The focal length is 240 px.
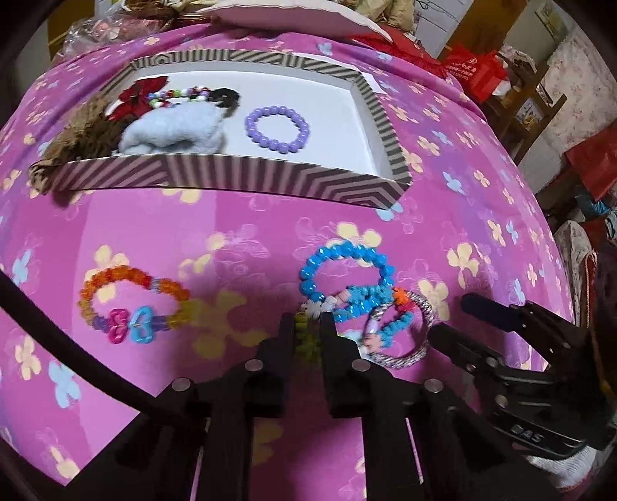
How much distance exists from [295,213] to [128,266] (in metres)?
0.124

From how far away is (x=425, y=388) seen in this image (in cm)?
6.5

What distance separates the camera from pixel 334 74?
0.839ft

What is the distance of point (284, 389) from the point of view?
7.1cm

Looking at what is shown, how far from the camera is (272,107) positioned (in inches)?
8.11

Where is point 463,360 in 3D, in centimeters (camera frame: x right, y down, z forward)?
(9.0, 6.0, 10.8)

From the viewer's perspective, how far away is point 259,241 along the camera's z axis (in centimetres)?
15.5

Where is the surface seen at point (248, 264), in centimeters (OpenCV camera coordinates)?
(-3.9, 0.3, 14.7)

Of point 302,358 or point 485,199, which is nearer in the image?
point 302,358

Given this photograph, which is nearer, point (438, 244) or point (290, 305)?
point (290, 305)

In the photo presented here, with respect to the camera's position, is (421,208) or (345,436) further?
(421,208)

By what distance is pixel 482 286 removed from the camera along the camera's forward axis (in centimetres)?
19.7

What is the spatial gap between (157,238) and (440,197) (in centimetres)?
27.2

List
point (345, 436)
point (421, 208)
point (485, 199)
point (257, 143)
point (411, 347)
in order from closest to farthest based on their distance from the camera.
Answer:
point (345, 436), point (411, 347), point (257, 143), point (421, 208), point (485, 199)

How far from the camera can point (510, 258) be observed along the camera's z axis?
236 mm

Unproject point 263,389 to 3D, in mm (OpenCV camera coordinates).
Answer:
(-15, 44, 70)

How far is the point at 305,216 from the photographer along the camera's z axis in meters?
0.172

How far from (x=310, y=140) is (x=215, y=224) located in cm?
12.3

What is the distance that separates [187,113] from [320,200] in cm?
12.3

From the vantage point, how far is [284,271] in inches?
5.97

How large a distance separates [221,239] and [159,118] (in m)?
0.107

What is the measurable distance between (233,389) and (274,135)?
204mm

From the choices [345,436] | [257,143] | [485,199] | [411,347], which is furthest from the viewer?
[485,199]
